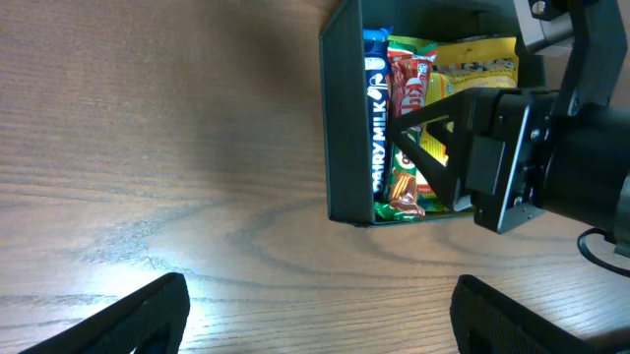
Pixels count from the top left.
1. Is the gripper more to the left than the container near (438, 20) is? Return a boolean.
true
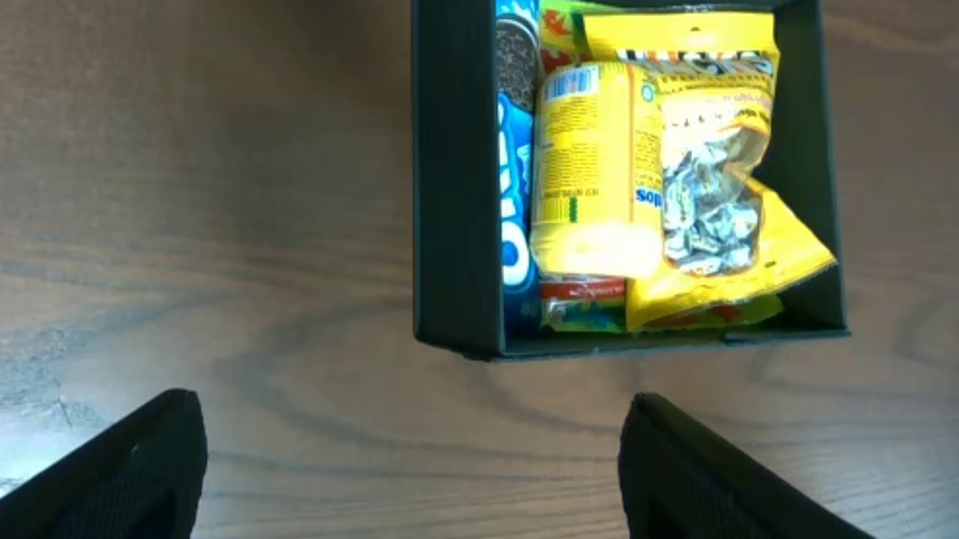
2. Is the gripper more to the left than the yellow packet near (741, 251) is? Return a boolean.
true
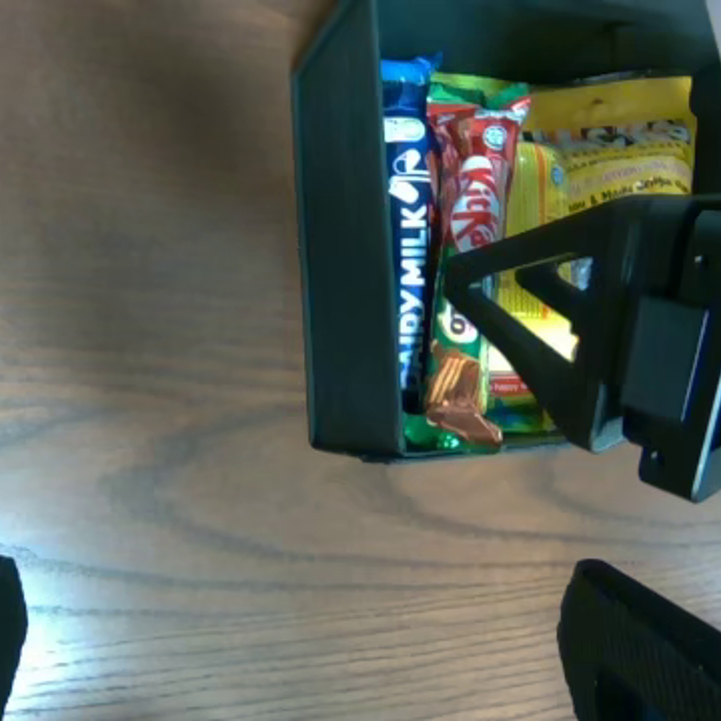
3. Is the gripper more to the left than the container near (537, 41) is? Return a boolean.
true
